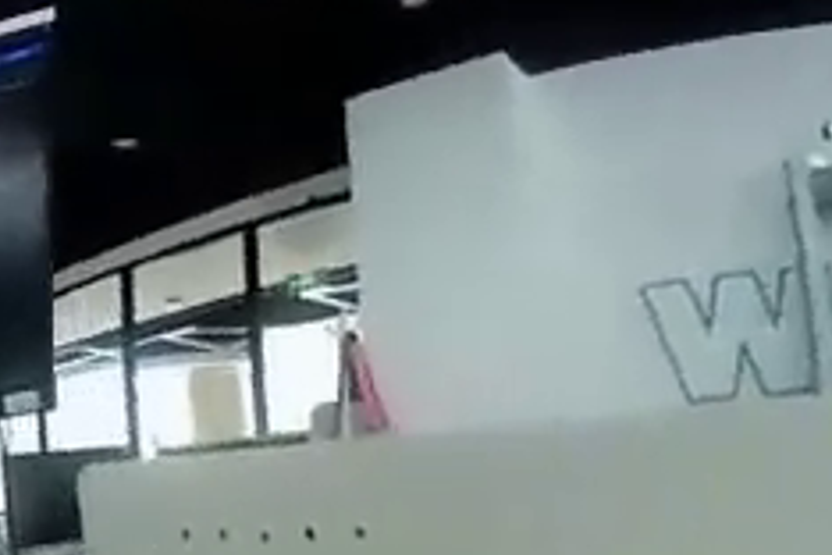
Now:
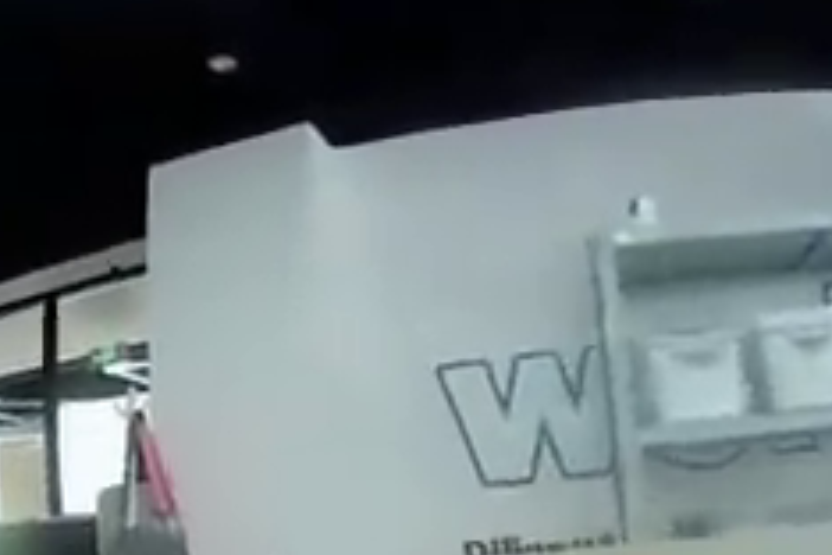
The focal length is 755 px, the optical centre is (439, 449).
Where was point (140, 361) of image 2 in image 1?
[344, 284]
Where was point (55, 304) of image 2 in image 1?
[254, 233]
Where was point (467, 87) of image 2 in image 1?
[654, 13]
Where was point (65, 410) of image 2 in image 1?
[270, 335]
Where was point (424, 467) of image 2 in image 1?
[631, 384]
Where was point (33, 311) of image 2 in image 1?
[232, 241]
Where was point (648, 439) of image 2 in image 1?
out of view
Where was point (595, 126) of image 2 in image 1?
[782, 50]
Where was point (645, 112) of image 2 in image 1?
[829, 35]
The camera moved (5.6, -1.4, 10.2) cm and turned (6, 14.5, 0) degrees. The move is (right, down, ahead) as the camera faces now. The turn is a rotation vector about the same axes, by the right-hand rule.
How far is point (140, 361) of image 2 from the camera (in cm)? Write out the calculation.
In image 1: (344, 284)
Lens distortion: too large to triangulate
Depth by eye ≈ 355.6 cm
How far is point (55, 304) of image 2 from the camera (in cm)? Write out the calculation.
In image 1: (254, 233)
Lens distortion: too large to triangulate
Depth by eye ≈ 370.4 cm
